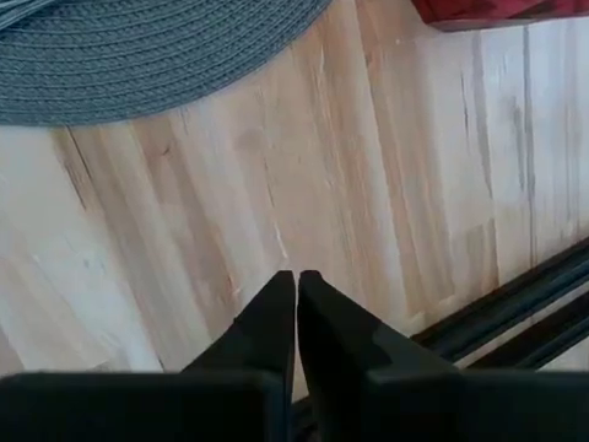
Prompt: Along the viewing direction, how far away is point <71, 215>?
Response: It's about 171 millimeters away.

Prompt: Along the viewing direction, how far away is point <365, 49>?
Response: It's about 222 millimeters away.

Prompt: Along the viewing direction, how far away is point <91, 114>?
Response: It's about 166 millimeters away.

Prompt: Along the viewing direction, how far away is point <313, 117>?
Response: It's about 216 millimeters away.

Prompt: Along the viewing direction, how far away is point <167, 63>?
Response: It's about 176 millimeters away.

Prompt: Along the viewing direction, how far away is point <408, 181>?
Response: It's about 255 millimeters away.

